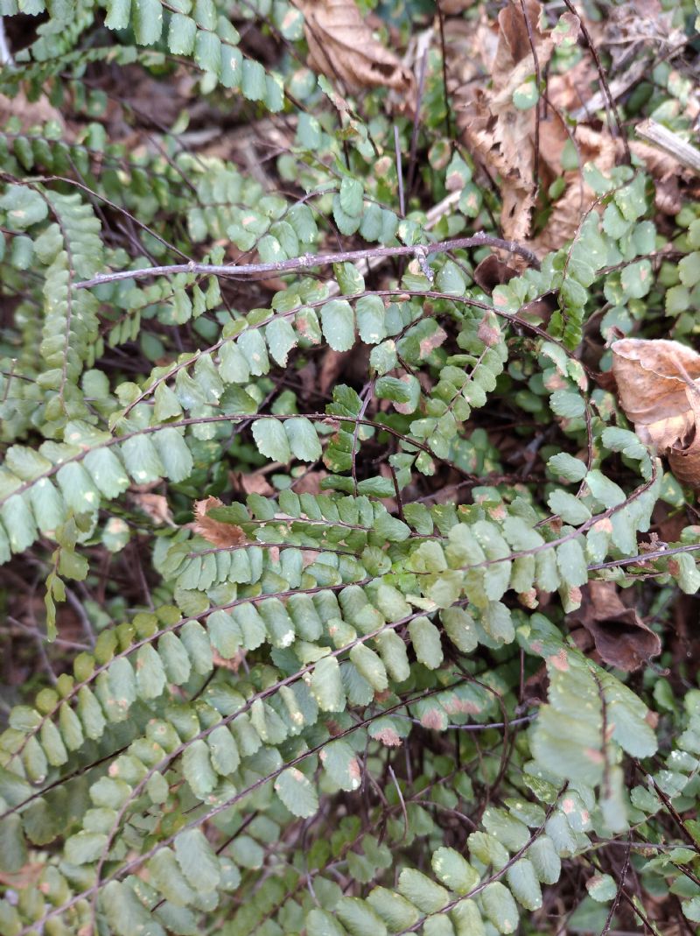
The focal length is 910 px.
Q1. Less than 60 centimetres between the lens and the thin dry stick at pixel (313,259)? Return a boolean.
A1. True

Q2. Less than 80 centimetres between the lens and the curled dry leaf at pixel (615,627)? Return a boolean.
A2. True

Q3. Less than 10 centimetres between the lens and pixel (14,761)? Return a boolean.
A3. False

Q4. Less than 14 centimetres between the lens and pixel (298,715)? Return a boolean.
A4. False

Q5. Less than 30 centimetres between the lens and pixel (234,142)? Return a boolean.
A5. False

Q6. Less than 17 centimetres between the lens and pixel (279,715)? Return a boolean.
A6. False

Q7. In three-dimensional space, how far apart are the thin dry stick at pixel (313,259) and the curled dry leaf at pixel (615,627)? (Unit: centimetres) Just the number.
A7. 16.0

